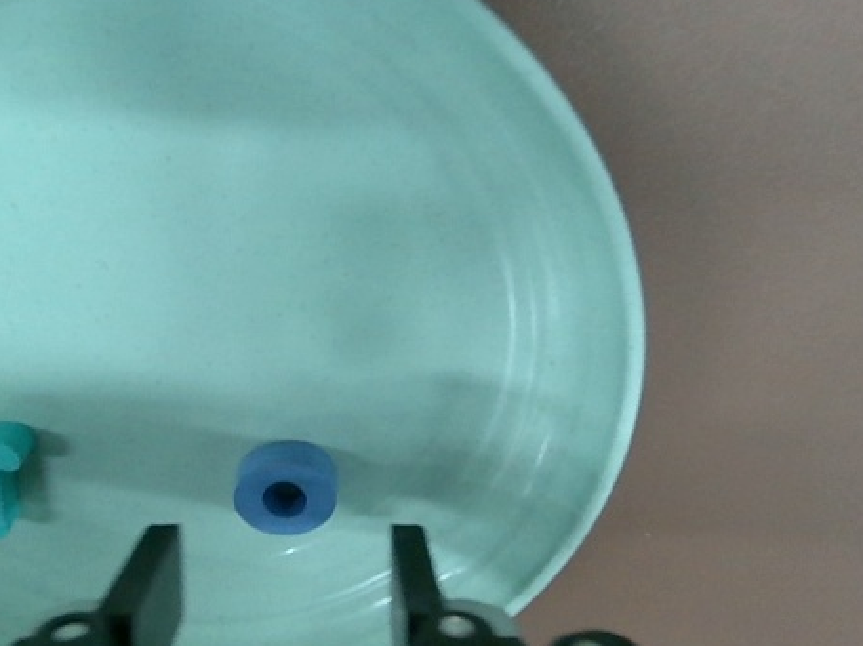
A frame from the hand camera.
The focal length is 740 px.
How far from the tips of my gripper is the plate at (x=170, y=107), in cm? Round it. 10
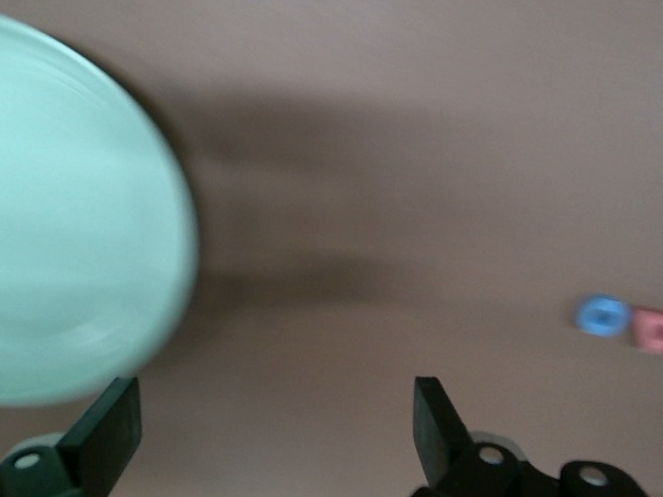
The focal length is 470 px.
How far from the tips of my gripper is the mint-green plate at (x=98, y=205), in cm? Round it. 14
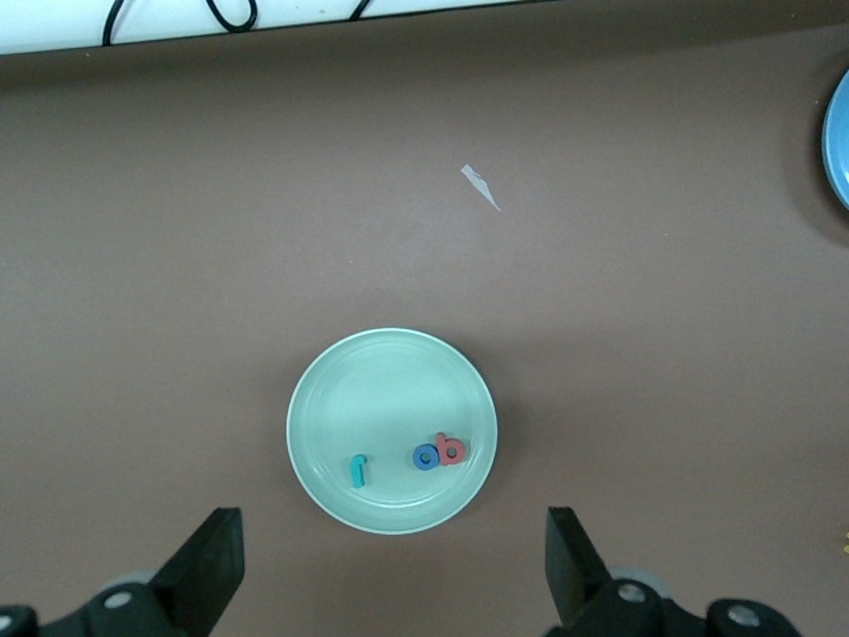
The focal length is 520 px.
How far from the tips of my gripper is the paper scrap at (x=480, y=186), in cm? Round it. 38
